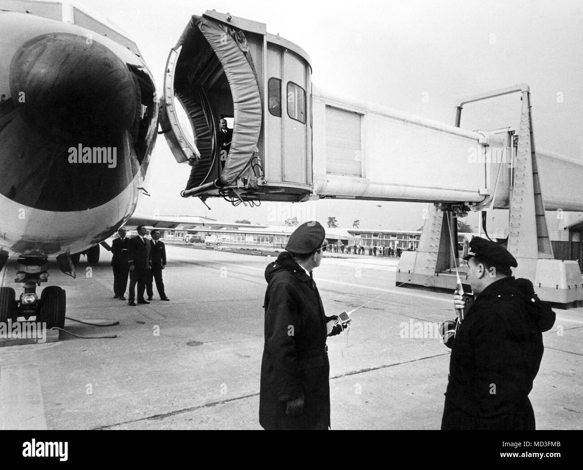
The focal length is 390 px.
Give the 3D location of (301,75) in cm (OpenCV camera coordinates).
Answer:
(15, -243, 599)

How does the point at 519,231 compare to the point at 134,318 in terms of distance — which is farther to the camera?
the point at 519,231

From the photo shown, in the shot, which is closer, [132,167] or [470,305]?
[470,305]

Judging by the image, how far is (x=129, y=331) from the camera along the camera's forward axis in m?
6.32

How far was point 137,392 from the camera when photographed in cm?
380

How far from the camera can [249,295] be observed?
10570 millimetres

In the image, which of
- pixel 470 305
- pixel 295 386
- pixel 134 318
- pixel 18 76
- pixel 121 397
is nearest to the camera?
pixel 295 386

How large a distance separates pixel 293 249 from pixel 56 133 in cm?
234

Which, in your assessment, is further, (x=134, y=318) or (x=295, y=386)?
(x=134, y=318)

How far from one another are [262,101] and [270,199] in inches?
70.2

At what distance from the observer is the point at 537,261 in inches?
356

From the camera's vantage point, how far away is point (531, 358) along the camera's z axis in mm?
2002

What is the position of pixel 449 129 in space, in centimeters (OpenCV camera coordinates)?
(368, -246, 916)

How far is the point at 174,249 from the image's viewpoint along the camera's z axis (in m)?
40.5

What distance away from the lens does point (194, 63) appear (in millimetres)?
6012

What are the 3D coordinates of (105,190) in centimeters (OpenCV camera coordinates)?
(-184, -44, 388)

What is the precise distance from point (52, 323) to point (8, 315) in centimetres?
59

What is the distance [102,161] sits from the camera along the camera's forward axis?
3.64 m

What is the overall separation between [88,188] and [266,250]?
37.4m

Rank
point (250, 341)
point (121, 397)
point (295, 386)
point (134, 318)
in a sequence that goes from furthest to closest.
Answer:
point (134, 318)
point (250, 341)
point (121, 397)
point (295, 386)

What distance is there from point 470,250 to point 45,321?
6.25 m

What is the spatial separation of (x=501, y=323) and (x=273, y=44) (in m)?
4.93

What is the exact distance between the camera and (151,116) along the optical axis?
164 inches
